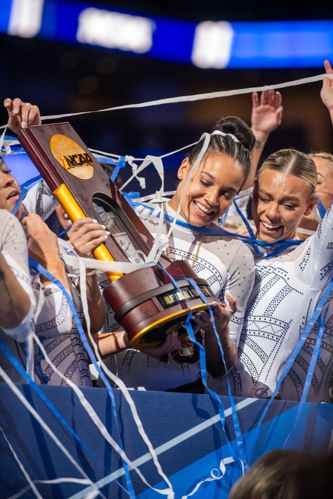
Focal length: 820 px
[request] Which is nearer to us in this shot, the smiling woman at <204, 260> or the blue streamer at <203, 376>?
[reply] blue streamer
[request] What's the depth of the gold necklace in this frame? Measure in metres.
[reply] 1.88
